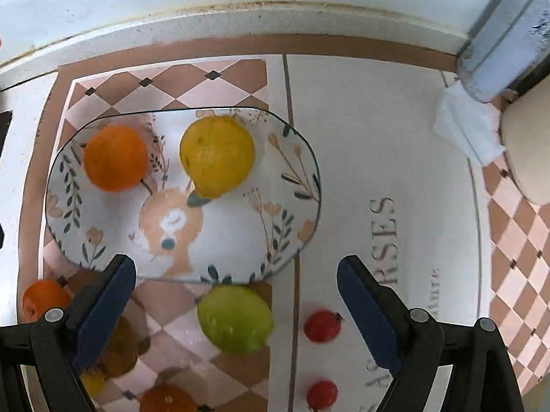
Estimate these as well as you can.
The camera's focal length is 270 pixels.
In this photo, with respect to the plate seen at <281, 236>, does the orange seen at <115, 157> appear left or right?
left
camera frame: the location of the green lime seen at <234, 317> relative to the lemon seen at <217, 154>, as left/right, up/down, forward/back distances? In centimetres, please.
1.2cm right, 11.9cm down and 2.0cm back
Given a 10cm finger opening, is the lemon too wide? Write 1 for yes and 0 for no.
0
